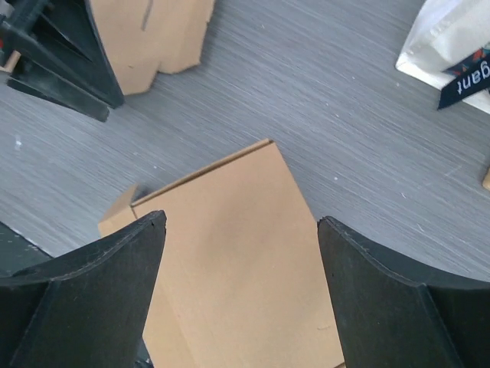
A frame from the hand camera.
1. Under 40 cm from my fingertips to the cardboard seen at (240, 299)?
yes
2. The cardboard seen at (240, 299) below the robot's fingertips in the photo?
yes
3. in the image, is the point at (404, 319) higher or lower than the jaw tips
lower
